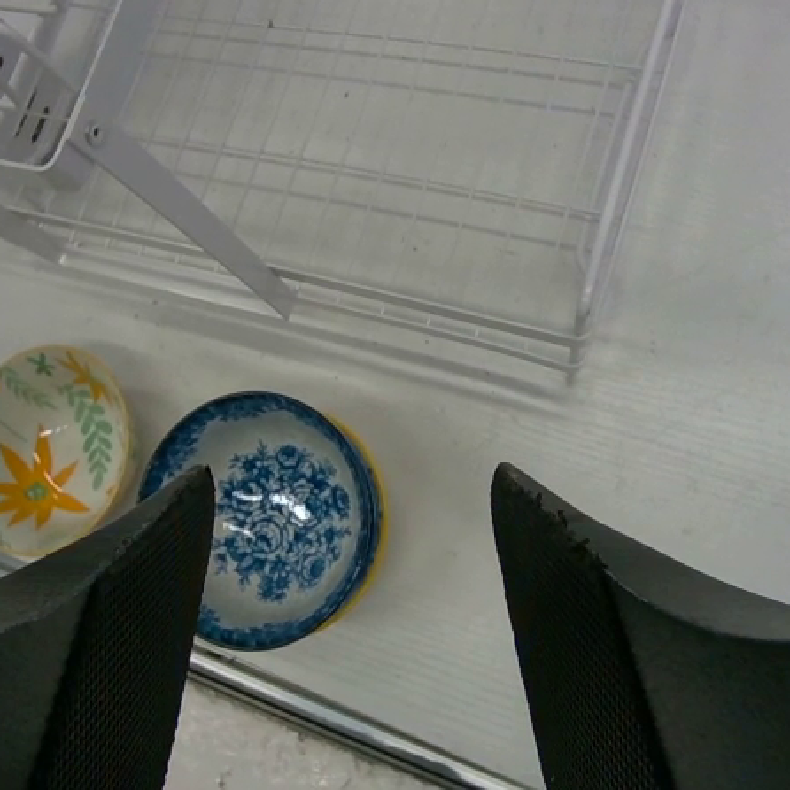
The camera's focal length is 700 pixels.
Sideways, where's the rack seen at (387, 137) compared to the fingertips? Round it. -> 2 cm to the right
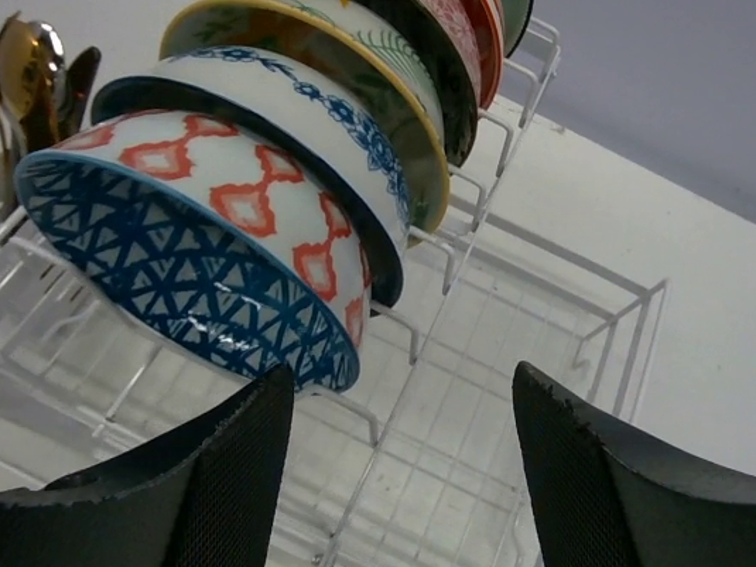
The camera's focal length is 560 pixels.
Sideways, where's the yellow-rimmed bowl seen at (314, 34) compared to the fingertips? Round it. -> 3 cm to the left
